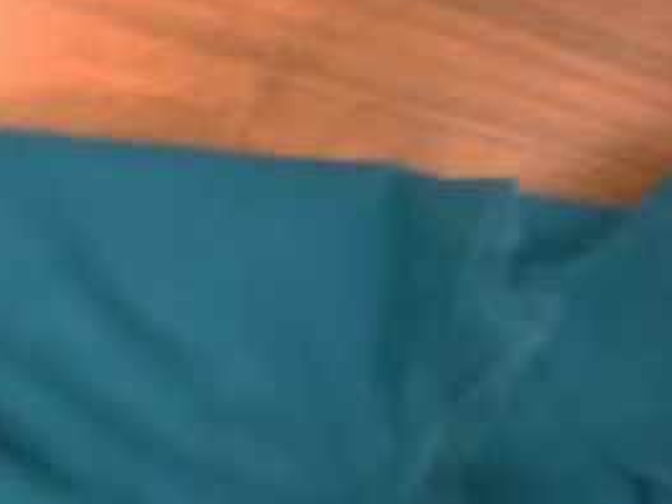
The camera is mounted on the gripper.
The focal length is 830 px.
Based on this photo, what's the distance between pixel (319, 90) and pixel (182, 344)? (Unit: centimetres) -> About 11.1 cm
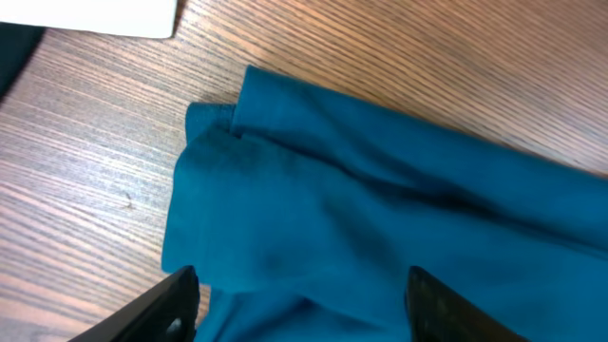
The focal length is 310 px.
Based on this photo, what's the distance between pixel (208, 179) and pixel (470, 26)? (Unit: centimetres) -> About 14.7 cm
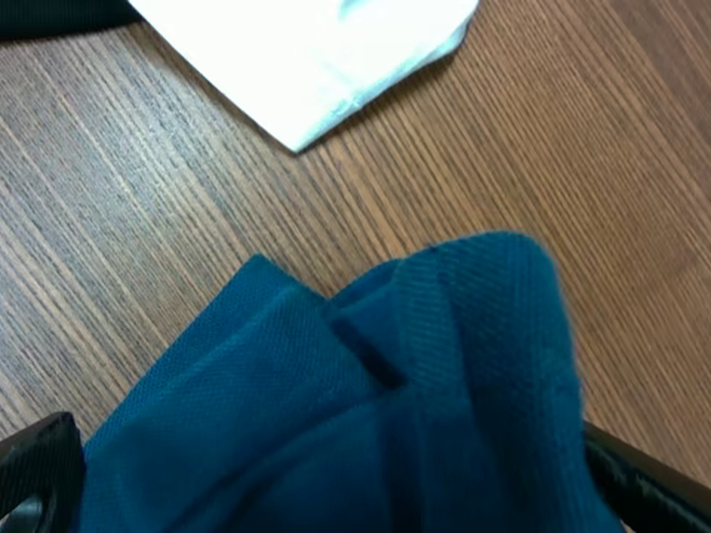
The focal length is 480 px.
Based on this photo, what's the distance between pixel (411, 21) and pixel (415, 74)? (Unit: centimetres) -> About 2.1 cm
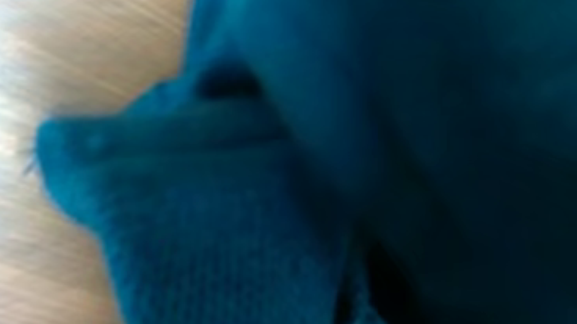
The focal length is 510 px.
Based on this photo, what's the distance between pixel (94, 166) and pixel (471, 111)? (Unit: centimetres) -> About 7.5 cm
